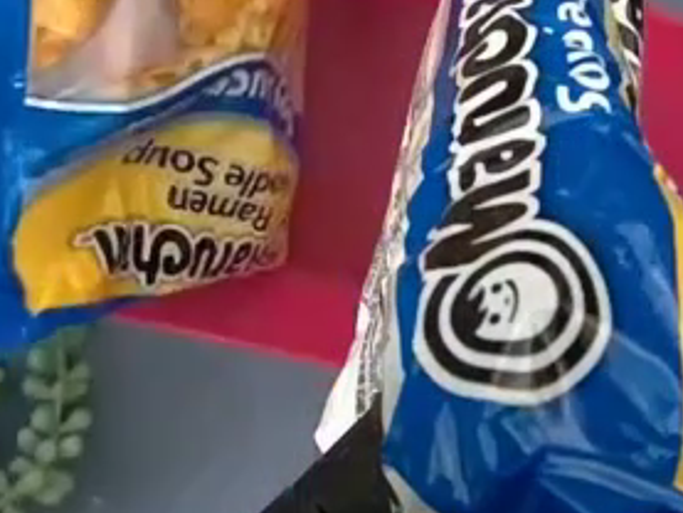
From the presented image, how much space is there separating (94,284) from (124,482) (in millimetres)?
147

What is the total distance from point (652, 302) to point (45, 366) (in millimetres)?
248

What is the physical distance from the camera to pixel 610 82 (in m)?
0.082

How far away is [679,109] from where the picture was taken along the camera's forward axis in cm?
24.2

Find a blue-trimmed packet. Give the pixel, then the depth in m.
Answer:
[129, 77], 0.170 m

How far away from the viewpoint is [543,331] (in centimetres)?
6.3

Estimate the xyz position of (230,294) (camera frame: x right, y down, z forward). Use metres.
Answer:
(-0.033, 0.012, 0.249)

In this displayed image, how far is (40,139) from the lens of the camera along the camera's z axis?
162 mm

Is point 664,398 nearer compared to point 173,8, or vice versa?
point 664,398

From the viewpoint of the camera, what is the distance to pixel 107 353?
0.953 ft

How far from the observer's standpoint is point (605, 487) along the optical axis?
5.8 centimetres

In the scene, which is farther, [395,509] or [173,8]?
[173,8]

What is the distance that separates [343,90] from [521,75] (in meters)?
0.194

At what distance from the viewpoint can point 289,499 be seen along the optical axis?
7.2 centimetres

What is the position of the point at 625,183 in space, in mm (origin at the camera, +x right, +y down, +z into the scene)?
(26, -7, 70)

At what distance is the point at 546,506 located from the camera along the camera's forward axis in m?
0.059

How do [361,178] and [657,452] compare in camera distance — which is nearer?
[657,452]

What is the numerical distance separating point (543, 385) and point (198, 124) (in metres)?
0.145
